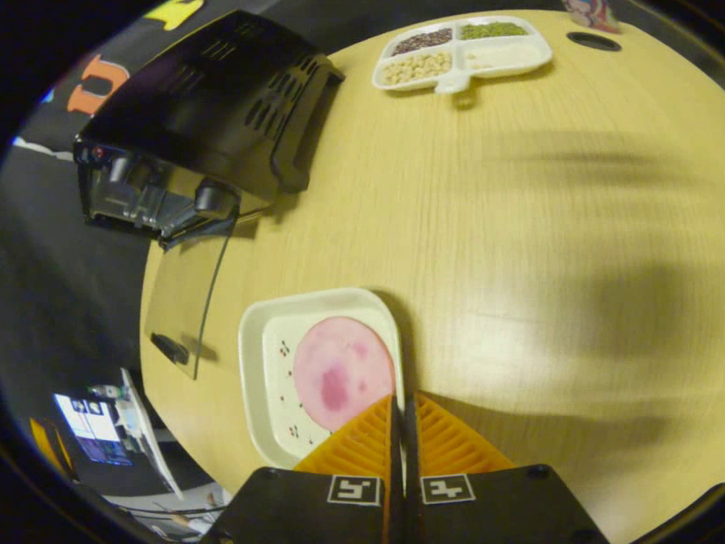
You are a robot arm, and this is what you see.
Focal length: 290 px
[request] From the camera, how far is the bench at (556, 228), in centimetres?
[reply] I'd estimate 11.4 centimetres.
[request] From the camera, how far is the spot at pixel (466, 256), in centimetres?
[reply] I'd estimate 14.0 centimetres.
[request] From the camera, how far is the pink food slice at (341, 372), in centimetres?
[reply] I'd estimate 15.9 centimetres.
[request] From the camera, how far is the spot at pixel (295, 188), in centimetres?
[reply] I'd estimate 22.6 centimetres.
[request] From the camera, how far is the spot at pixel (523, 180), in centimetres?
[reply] I'd estimate 12.8 centimetres.
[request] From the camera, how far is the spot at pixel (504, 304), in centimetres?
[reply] I'd estimate 12.3 centimetres.
